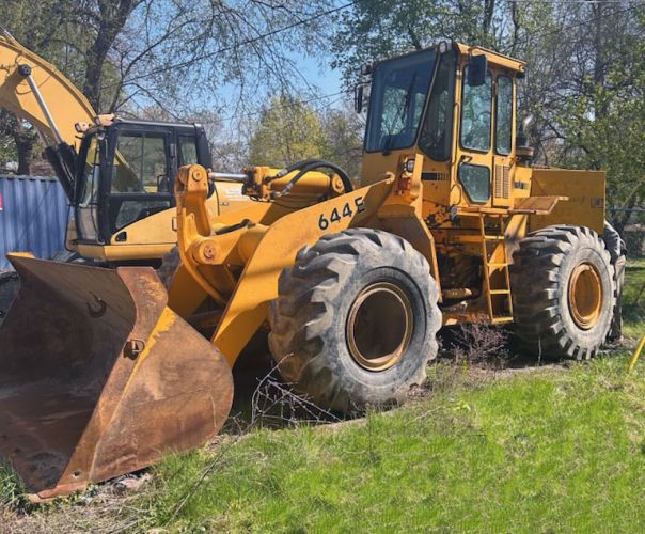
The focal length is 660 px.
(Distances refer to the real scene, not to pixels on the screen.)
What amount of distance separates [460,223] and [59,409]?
422 centimetres

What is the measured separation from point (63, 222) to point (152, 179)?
571 cm

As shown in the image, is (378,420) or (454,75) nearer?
(378,420)

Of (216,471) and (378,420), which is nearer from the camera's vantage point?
(216,471)

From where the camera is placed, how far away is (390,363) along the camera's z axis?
524cm

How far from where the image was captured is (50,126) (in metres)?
9.85

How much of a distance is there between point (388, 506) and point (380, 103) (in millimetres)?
4493

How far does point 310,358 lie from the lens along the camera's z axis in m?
4.67

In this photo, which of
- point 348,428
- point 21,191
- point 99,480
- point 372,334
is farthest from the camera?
point 21,191

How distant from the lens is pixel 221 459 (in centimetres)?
396

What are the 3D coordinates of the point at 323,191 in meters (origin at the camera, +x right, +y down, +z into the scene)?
(0.01, -0.75, 6.58)

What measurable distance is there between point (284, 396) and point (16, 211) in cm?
1017

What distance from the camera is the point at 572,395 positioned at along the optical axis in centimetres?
568

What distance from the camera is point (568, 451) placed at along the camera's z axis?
4.49 metres

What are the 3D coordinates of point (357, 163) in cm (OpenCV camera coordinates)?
(126, -373, 2402)

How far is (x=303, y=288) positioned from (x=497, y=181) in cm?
324

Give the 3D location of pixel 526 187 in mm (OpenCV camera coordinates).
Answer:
(2347, -913, 7621)

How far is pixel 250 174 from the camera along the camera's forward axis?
241 inches

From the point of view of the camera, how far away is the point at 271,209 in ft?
21.7

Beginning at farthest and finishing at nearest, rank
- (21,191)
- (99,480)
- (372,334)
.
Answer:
1. (21,191)
2. (372,334)
3. (99,480)

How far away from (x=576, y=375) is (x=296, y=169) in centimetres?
328

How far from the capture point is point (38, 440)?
427 centimetres

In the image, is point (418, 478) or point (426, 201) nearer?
point (418, 478)
